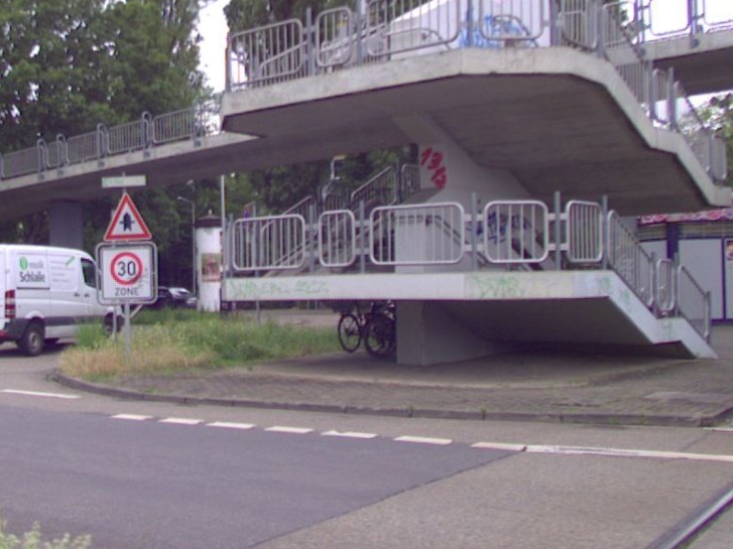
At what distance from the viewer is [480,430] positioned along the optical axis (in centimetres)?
1057

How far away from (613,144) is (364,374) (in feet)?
16.4

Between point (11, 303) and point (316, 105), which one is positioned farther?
point (11, 303)

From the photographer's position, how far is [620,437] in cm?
1023

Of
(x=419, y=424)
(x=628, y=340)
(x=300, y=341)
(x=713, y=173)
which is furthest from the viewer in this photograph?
(x=300, y=341)

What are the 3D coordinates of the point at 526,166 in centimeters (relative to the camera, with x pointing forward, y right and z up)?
(1766, 256, 174)

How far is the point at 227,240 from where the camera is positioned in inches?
661

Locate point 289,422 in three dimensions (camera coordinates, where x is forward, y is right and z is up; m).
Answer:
(11.28, -0.87, -1.60)

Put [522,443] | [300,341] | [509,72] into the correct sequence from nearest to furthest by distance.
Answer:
[522,443] → [509,72] → [300,341]

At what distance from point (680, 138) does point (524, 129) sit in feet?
8.51

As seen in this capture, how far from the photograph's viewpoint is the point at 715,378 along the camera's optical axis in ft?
48.8

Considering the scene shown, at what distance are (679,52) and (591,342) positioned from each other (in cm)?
709

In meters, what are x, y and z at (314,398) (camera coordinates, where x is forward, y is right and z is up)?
(12.82, -0.68, -1.53)

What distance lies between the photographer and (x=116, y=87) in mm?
40506

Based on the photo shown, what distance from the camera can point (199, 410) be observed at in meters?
12.5

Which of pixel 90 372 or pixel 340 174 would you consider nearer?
pixel 90 372

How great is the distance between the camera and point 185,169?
30.2 meters

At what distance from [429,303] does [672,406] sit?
10.8ft

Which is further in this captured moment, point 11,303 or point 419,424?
point 11,303

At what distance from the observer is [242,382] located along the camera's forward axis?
14.9 meters

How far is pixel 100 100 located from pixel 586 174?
31.7m

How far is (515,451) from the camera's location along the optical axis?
361 inches

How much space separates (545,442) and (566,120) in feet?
23.6
